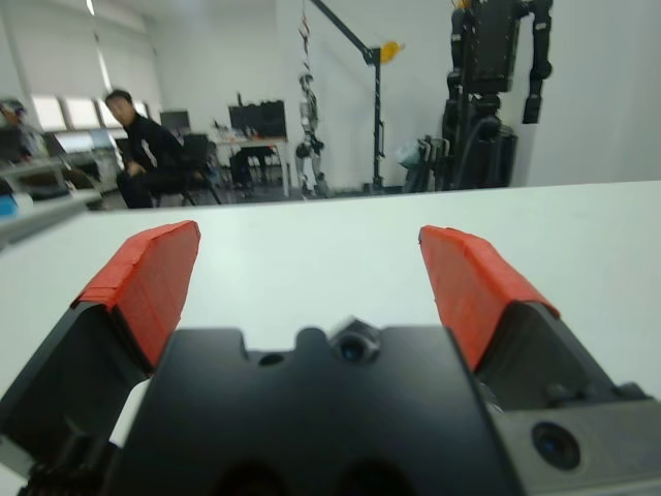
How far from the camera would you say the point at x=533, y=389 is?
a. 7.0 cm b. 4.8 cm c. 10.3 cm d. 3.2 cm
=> a. 7.0 cm
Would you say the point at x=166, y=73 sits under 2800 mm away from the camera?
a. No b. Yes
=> a. No
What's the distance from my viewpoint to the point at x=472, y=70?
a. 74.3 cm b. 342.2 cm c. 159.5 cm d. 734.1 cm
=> c. 159.5 cm
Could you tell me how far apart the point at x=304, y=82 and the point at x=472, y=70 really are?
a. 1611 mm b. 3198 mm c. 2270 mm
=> a. 1611 mm
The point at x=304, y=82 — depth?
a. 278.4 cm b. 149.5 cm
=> a. 278.4 cm
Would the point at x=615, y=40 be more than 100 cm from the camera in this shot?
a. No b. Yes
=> b. Yes
